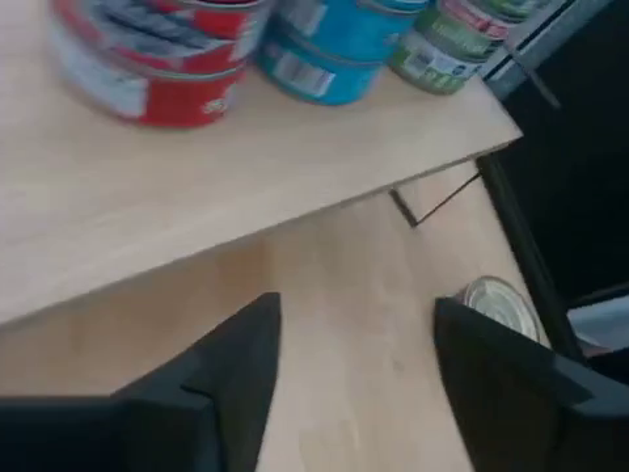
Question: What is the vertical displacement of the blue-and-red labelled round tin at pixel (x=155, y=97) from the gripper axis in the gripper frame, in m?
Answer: up 0.049 m

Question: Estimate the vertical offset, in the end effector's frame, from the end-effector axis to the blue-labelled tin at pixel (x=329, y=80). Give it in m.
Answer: up 0.055 m

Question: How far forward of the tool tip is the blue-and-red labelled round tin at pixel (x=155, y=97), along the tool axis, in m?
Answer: ~0.081 m

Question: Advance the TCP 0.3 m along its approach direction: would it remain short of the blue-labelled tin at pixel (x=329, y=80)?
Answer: no

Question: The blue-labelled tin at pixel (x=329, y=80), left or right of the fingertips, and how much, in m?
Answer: left 0.007 m

